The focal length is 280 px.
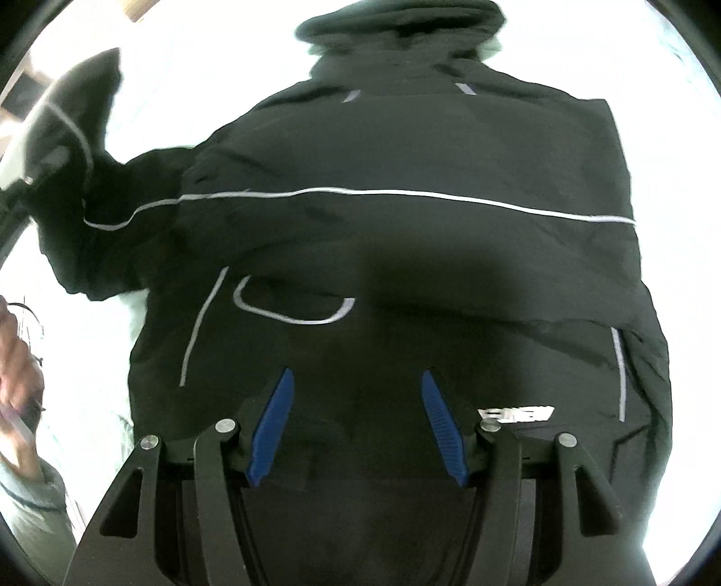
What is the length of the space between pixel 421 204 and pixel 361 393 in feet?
0.436

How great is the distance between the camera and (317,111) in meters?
0.208

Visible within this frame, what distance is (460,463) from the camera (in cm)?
6.5

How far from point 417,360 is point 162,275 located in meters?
0.237

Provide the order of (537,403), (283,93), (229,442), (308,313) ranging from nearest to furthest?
(229,442)
(537,403)
(308,313)
(283,93)

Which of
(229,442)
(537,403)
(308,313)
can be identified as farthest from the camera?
(308,313)

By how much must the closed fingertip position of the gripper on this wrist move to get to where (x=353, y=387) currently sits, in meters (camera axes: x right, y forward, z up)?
(-0.005, 0.045, -0.019)

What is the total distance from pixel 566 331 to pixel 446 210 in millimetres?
123

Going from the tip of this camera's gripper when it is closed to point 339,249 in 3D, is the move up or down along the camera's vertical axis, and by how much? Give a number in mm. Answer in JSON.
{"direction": "up", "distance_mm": 72}

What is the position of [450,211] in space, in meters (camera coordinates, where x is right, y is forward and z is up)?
(0.062, 0.179, 0.062)

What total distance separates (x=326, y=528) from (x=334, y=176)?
0.858 feet

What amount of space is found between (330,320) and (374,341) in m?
0.034

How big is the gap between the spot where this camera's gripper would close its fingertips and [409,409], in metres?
0.055

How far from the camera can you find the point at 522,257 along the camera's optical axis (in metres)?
0.167

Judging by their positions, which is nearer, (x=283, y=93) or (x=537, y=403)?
(x=537, y=403)

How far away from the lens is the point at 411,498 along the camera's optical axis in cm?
14.6

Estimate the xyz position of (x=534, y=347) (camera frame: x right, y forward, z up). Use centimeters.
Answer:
(11.5, 15.6, -3.0)

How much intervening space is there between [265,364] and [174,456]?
5.32 inches

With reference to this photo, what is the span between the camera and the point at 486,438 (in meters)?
0.068

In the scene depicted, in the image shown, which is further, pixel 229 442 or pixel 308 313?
pixel 308 313

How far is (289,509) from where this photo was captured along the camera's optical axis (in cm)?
15.4

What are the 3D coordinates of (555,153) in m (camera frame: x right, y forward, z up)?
(0.168, 0.171, 0.127)

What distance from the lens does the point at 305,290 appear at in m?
0.199

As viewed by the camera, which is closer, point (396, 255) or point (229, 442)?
point (229, 442)

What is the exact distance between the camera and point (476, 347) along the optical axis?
0.163 metres

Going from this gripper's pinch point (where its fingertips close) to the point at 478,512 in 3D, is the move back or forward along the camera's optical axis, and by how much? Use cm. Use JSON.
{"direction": "back", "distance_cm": 8.4}

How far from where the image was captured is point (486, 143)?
17.7cm
